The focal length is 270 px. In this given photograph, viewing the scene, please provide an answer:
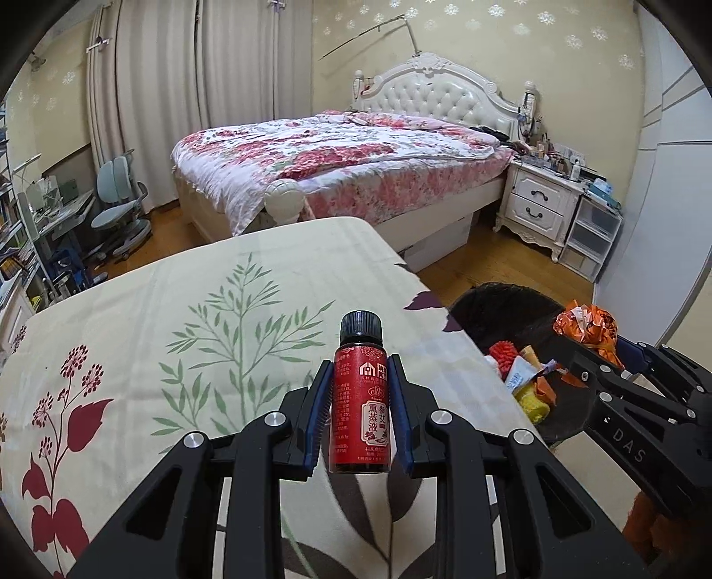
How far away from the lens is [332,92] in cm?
263.2

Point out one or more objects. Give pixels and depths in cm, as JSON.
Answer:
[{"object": "wrapper", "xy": [588, 323], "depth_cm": 12.6}, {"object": "white nightstand", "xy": [539, 205], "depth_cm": 144.1}, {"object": "bin", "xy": [503, 311], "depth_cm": 43.3}, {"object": "bed", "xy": [337, 160], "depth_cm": 74.4}, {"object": "cloth-covered table", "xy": [200, 338], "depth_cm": 23.5}, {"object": "small red bottle", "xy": [361, 401], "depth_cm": 9.8}]

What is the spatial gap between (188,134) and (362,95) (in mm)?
1866

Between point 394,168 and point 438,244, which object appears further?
point 438,244

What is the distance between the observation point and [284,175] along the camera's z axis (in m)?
0.630

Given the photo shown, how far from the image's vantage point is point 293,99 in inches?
97.91

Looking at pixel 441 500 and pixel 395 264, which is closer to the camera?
pixel 441 500

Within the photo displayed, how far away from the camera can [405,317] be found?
0.267m

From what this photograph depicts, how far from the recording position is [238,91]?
2.016 m

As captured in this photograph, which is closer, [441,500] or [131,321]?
[441,500]

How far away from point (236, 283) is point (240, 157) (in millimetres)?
773

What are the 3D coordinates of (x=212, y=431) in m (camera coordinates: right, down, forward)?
(-0.109, 0.099, 0.167)

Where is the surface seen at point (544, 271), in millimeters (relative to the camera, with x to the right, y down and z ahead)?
(1195, -183, 1453)

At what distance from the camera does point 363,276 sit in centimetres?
31.3

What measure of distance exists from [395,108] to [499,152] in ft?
4.414

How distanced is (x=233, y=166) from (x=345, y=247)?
0.657m

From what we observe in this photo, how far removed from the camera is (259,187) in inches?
23.90

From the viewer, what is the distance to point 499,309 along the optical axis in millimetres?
433
